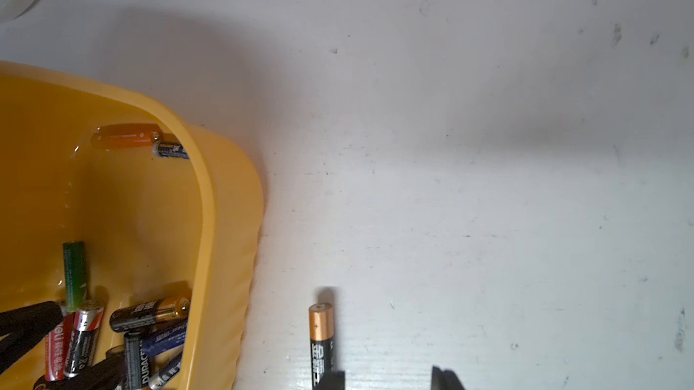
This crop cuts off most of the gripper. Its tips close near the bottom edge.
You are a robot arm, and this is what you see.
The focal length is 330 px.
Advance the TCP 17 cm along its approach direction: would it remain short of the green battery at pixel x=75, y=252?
no

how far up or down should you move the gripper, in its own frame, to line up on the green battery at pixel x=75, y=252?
down: 1.4 in

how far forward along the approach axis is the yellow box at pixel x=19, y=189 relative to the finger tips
4.6 in

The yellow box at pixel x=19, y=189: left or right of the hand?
left

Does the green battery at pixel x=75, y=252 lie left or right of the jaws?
left

